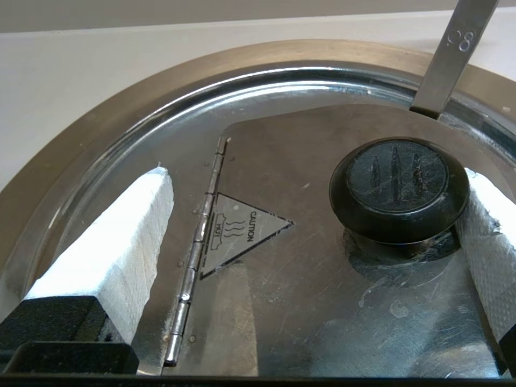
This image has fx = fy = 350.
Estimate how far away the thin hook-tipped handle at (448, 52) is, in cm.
15.9
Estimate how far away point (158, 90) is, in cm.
19.8
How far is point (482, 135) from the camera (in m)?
0.17
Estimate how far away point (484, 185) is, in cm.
10.9
